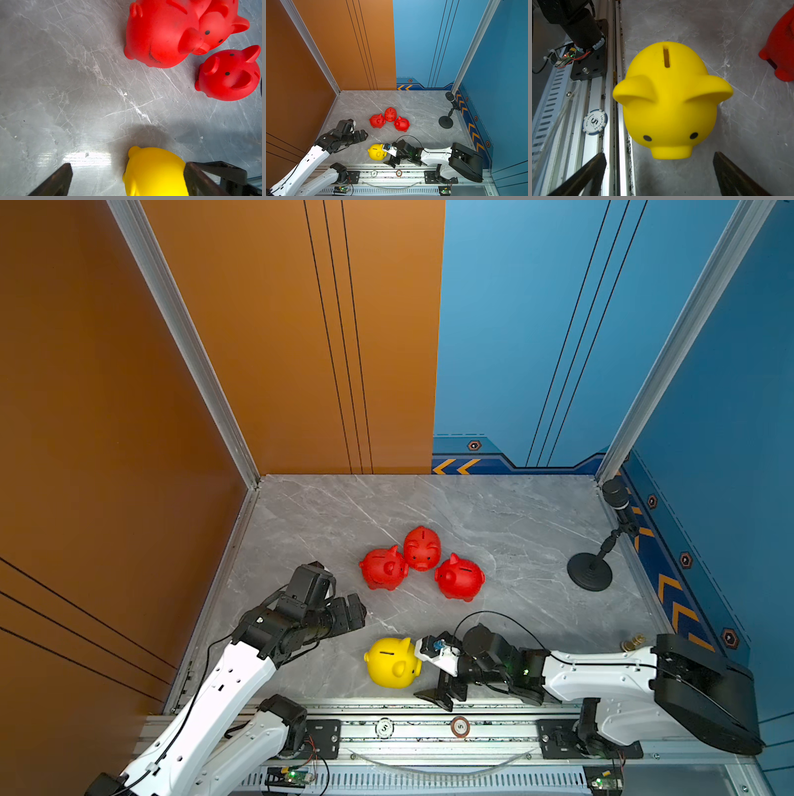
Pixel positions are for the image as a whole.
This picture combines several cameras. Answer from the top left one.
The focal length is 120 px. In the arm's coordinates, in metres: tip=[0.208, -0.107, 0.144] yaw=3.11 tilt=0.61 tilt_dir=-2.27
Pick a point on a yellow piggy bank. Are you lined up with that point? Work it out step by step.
Yellow piggy bank: pixel (155, 177)
Going straight down, the gripper lands at: (100, 132)
Offset right in the image ≈ 0.062 m
Offset up in the image ≈ -0.047 m
Image right, in the arm's axes = (cos(yaw), sin(yaw)) = (cos(3.11), sin(3.11)) = (-1.000, 0.032)
Image up, in the arm's axes = (-sin(yaw), cos(yaw)) = (-0.032, -1.000)
Move = offset right · image right + offset up · image up = 0.062 · (-1.000, 0.032) + (-0.047) · (-0.032, -1.000) = (-0.060, 0.049) m
Target = tip + move = (0.208, -0.107) + (-0.060, 0.049) = (0.148, -0.058) m
Distance to move = √((-0.060)² + 0.049²) = 0.077 m
Lined up (within 0.02 m)? 0.077 ≥ 0.02, so no
